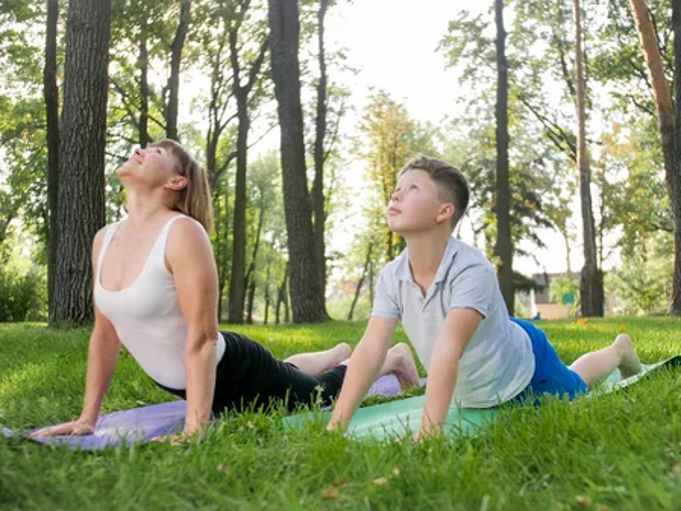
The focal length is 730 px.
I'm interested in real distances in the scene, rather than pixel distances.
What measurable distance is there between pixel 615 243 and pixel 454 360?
38.4 metres

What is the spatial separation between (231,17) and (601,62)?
12.1 meters

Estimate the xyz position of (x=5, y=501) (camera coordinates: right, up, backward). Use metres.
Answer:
(-1.05, -0.77, -2.38)

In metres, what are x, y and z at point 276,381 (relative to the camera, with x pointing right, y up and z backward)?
(-0.38, -0.75, -4.39)

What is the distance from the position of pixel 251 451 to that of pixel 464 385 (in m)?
1.47

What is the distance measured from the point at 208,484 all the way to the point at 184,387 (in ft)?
5.43

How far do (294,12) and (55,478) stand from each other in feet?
45.1

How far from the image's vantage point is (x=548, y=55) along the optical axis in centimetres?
2632

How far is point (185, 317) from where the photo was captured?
358cm

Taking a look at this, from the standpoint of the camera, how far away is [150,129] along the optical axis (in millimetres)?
30780

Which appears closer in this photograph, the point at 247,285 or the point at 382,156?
the point at 382,156

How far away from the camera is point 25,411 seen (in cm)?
440

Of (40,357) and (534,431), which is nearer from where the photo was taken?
(534,431)

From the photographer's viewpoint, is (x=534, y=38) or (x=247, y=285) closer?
(x=534, y=38)

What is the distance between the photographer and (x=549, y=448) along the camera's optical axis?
8.49 feet

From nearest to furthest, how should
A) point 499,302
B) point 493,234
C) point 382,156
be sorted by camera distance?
point 499,302 → point 382,156 → point 493,234

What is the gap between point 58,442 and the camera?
127 inches

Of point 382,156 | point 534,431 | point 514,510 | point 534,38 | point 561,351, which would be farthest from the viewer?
point 382,156

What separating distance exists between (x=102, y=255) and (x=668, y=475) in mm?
2974

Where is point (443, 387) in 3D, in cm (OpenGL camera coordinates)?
(45, -57, -315)

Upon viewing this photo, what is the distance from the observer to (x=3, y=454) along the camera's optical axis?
9.03ft

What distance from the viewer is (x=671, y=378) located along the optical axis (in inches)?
160

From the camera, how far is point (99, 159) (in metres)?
9.83
